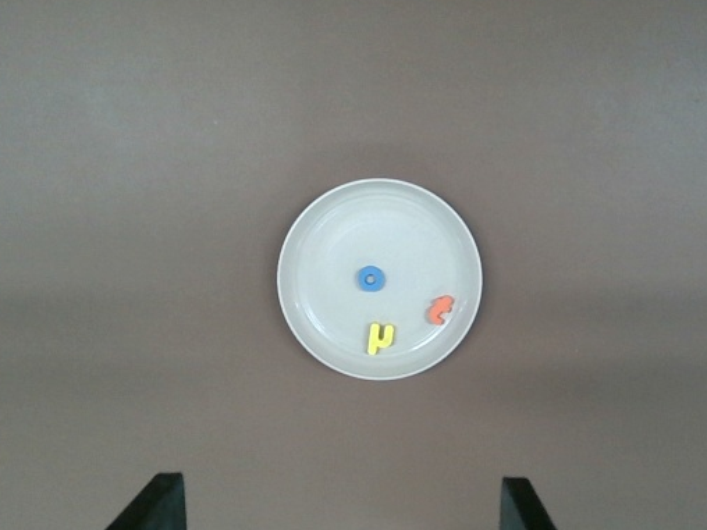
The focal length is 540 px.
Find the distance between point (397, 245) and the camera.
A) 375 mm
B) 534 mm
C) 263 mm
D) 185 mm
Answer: B
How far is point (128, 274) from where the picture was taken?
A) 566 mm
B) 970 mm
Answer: A
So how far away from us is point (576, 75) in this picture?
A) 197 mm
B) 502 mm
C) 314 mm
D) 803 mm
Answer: B
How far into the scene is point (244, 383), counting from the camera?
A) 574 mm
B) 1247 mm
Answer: A
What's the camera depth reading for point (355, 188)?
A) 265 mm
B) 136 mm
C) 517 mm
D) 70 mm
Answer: C
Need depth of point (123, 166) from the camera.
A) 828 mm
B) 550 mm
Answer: B
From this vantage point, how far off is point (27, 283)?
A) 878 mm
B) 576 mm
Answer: B
